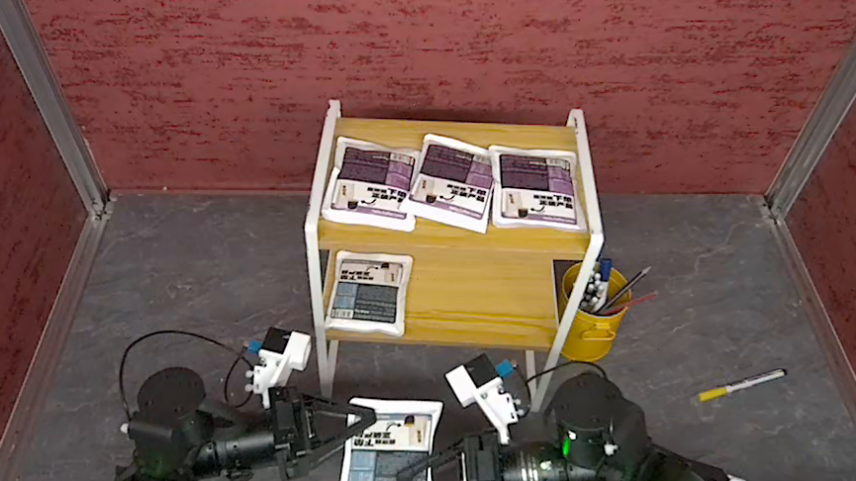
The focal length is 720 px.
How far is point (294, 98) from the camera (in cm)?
111.1
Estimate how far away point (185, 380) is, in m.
0.637
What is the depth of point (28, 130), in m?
1.069
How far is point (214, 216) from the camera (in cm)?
120.9
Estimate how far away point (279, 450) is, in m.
0.653
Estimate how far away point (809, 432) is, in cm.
96.5
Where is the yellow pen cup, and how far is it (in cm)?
(604, 293), 98.7 cm
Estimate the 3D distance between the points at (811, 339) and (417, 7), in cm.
75.7
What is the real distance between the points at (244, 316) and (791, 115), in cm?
91.6
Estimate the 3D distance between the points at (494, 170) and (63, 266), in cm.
79.3
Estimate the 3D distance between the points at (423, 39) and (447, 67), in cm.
6.2
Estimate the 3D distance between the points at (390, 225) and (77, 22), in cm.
60.7
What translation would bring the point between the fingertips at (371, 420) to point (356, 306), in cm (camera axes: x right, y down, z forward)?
-2.6, -10.6, 14.9
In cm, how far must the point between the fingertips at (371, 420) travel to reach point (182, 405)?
19.5
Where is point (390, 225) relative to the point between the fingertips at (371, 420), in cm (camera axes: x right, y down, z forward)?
1.9, -19.9, 1.8
